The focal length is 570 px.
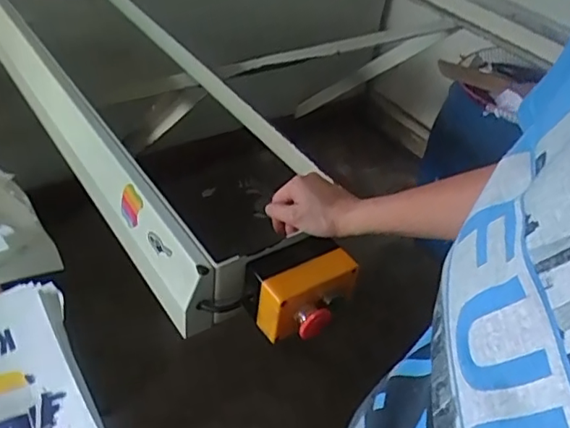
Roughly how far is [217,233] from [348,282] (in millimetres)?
1273

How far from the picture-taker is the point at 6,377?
613mm

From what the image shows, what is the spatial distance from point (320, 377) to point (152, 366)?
421 mm

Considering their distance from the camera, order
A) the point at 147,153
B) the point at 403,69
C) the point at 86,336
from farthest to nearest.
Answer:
1. the point at 403,69
2. the point at 147,153
3. the point at 86,336

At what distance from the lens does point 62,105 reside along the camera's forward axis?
0.881 meters

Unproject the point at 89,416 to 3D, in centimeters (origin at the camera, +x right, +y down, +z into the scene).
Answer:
(-19.7, 20.4, 57.1)

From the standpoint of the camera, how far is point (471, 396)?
25.4cm

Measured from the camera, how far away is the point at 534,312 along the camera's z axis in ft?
0.815

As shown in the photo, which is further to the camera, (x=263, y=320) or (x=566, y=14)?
(x=566, y=14)

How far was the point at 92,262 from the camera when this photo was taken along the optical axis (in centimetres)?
140.6

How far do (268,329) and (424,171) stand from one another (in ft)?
3.584

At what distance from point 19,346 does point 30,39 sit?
0.501m

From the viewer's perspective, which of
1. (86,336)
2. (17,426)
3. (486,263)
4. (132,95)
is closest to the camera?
(486,263)

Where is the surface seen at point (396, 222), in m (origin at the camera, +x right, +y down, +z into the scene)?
(0.117, 0.009, 0.593)

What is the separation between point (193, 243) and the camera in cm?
59.8

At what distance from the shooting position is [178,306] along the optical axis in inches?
23.87

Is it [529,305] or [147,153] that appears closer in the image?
[529,305]

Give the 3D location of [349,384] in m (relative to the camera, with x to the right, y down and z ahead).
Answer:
(0.168, 0.444, 1.471)

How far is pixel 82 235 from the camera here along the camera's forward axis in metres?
1.443

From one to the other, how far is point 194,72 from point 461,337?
0.922m

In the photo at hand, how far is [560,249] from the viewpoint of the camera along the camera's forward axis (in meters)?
0.246

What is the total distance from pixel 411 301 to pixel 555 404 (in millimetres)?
1393

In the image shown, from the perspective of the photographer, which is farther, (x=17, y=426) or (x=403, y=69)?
(x=403, y=69)
